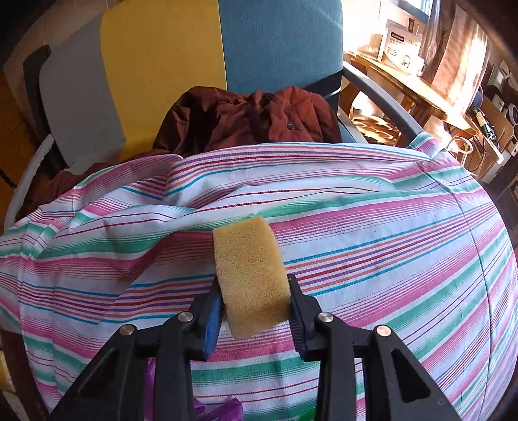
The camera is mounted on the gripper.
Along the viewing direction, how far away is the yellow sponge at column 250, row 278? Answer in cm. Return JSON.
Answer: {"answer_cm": 10.0}
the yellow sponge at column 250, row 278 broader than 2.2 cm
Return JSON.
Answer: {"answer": true}
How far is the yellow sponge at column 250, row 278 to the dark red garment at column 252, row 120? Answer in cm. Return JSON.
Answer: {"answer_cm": 26.0}
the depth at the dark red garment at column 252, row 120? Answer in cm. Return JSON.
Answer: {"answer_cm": 27.7}
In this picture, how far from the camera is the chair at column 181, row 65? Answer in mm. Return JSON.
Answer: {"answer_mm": 399}
